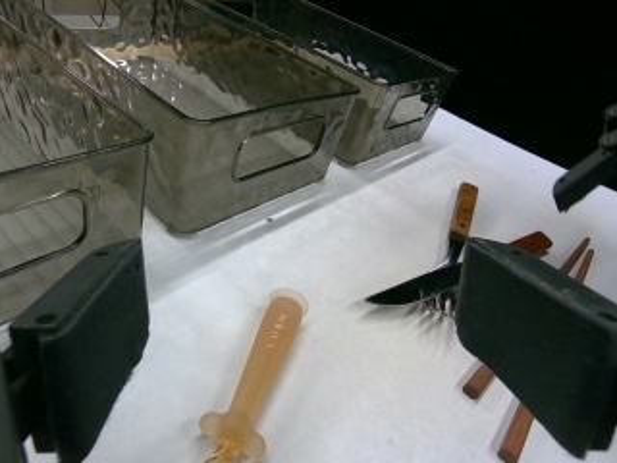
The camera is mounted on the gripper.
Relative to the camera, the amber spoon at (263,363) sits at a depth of 183mm.
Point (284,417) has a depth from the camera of 178mm.
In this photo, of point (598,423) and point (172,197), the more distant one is point (172,197).
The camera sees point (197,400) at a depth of 172mm.
